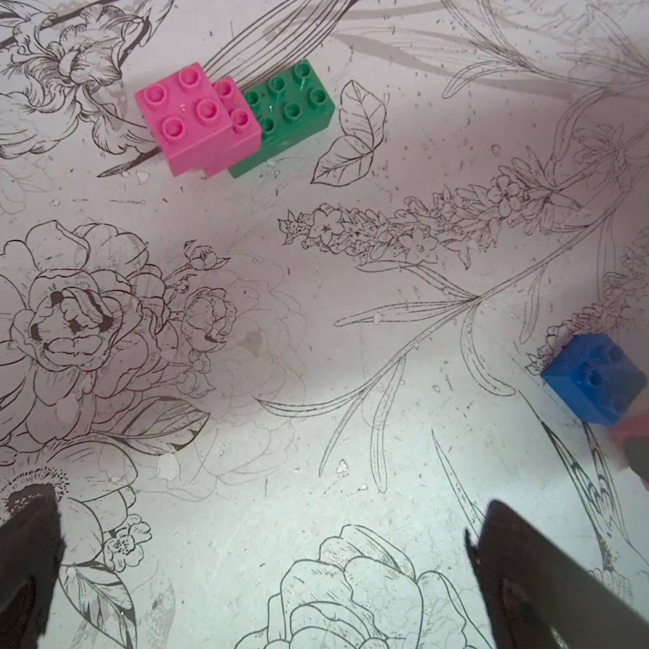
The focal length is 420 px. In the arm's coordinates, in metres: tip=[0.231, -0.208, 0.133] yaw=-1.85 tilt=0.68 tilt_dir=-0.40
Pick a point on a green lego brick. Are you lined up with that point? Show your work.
Green lego brick: pixel (292, 105)
Where the gripper would land if it went straight down: (248, 443)
Gap right in the image ≈ 0.021 m
Gap up in the image ≈ 0.161 m
Image right, in the arm's axes = (cos(yaw), sin(yaw)) = (cos(-1.85), sin(-1.85)) = (-0.276, -0.961)
Image up, in the arm's axes = (-sin(yaw), cos(yaw)) = (0.961, -0.276)
Move = gap right · image right + gap up · image up = 0.021 · (-0.276, -0.961) + 0.161 · (0.961, -0.276) = (0.149, -0.065) m
New position = tip + move = (0.231, -0.208) + (0.149, -0.065) = (0.380, -0.273) m
Length of the move = √(0.149² + (-0.065)²) = 0.163 m
Lined up (within 0.02 m)? 0.163 ≥ 0.02, so no
